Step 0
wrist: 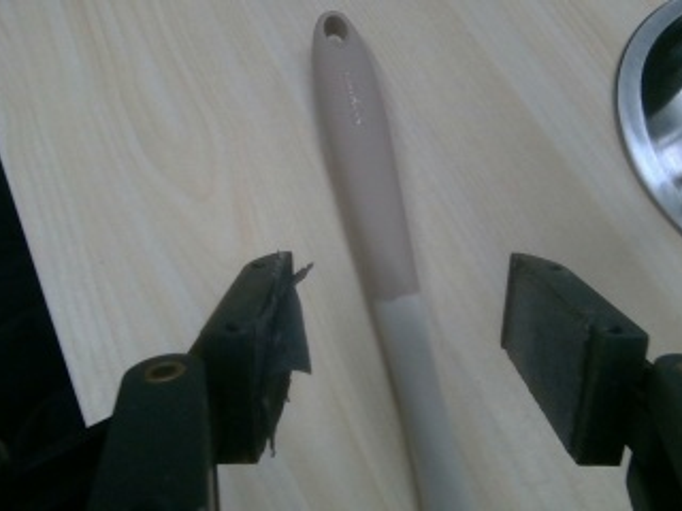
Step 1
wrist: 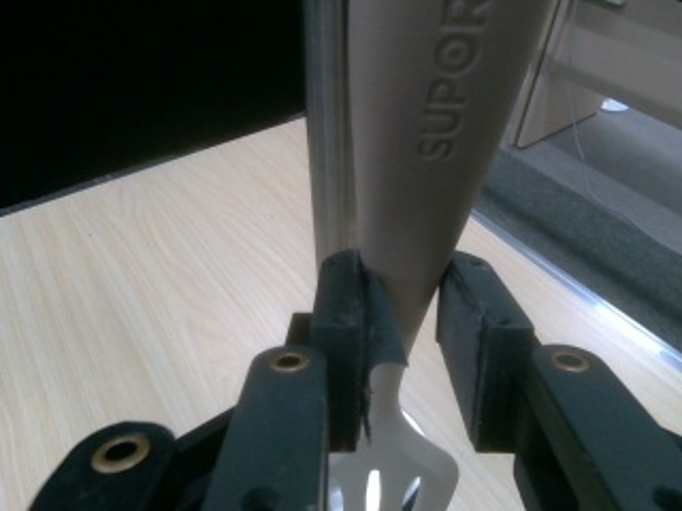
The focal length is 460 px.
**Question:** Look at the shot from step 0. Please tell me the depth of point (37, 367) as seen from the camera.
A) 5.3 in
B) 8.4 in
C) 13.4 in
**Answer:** B)

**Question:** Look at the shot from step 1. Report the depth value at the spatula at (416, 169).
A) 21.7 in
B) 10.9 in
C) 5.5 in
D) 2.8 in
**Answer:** D)

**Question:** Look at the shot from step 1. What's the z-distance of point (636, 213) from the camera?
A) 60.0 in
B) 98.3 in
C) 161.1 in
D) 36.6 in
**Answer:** A)

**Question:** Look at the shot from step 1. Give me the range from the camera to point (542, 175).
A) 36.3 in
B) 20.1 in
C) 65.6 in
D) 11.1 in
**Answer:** C)

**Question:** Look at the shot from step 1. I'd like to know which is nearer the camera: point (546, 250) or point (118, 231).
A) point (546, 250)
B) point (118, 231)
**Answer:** B)

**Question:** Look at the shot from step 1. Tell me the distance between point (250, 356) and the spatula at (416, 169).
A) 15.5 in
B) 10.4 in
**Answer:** A)

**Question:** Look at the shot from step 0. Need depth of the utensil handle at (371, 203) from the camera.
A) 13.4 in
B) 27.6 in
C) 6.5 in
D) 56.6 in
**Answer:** C)

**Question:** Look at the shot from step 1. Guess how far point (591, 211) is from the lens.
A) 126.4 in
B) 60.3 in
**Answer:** B)

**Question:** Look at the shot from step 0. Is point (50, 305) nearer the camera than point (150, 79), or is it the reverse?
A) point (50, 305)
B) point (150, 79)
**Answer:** A)

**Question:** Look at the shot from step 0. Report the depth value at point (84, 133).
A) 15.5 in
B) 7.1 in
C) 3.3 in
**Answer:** B)

